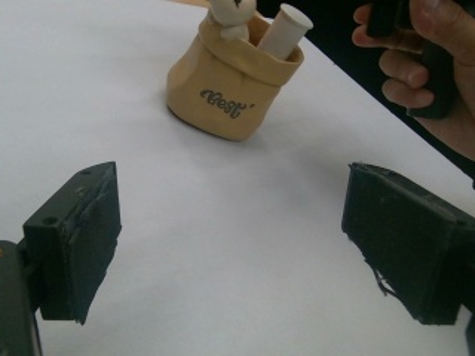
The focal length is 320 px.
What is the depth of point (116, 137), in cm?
21.6
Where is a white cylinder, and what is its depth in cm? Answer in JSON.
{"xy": [291, 25], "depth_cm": 21.9}
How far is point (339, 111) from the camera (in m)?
0.403
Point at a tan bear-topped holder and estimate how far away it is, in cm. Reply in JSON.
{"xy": [226, 80], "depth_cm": 22.2}
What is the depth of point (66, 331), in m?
0.130
